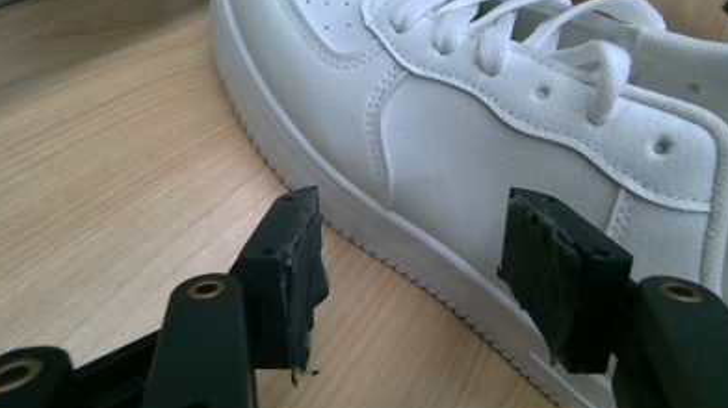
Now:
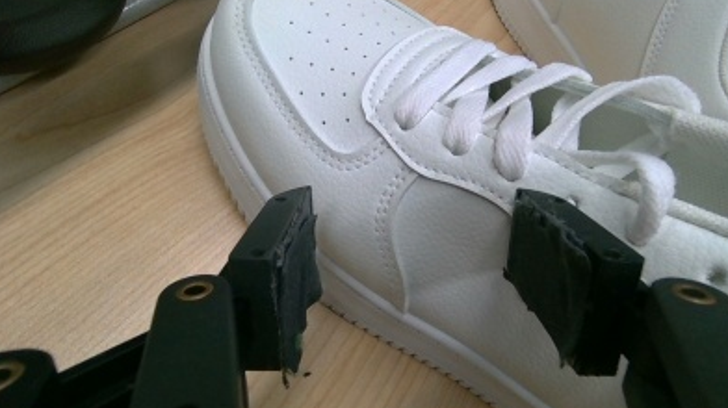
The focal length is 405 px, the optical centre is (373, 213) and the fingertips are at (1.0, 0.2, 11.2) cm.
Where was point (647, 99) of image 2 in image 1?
[618, 19]
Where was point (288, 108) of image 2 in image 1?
[295, 13]
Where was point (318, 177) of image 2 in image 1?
[318, 75]
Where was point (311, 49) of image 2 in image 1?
out of view
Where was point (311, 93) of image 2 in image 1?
[316, 2]
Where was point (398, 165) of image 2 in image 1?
[391, 65]
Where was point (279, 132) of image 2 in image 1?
[285, 34]
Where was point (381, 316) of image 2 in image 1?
[367, 216]
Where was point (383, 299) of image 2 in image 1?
[368, 195]
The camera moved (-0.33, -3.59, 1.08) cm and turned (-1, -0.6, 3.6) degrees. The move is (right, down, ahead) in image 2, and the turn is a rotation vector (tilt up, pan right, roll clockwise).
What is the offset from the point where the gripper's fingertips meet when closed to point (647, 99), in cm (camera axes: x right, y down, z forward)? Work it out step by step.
In image 1: (618, 19)
Lens distortion: small
With the camera's turn undone = (618, 19) rotated by (1, 0.6, -3.6) degrees = (613, -6)
Shift in y = -6 - 99 = -105 px
Pixels from centre = -6 - 213 = -219 px
Depth = (focal length * move down - pixels from centre * move ahead) / shift = (405 * (-3.59) - (-219) * 1.08) / (-105) = (-1453.95 - (-236.52)) / (-105) = -1217.43 / (-105) = 11.6 cm
Right of the camera = (x - centre x) * depth / focal length = (647 - 373) * 11.6 / 405 = 7.8 cm
Down from the camera = (y - centre y) * depth / focal length = (99 - 213) * 11.6 / 405 = -3.3 cm
From the fingertips = (right, down, depth) - fingertips = (7.8, -3.3, 11.6) - (1.0, 0.2, 11.2) = (6.8, -3.5, 0.4) cm
Is that point where the fingertips would close? no
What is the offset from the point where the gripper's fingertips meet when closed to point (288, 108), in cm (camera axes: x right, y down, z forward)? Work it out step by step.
In image 1: (295, 13)
Lens distortion: small
With the camera's turn undone = (295, 13) rotated by (1, 0.6, -3.6) degrees = (286, 10)
Shift in y = 10 - 108 = -98 px
Pixels from centre = 10 - 213 = -203 px
Depth = (focal length * move down - pixels from centre * move ahead) / shift = (405 * (-3.59) - (-203) * 1.08) / (-98) = (-1453.95 - (-219.24)) / (-98) = -1234.71 / (-98) = 12.6 cm
Right of the camera = (x - centre x) * depth / focal length = (288 - 373) * 12.6 / 405 = -2.6 cm
Down from the camera = (y - centre y) * depth / focal length = (108 - 213) * 12.6 / 405 = -3.3 cm
From the fingertips = (right, down, depth) - fingertips = (-2.6, -3.3, 12.6) - (1.0, 0.2, 11.2) = (-3.6, -3.5, 1.4) cm
Is that point where the fingertips would close? no
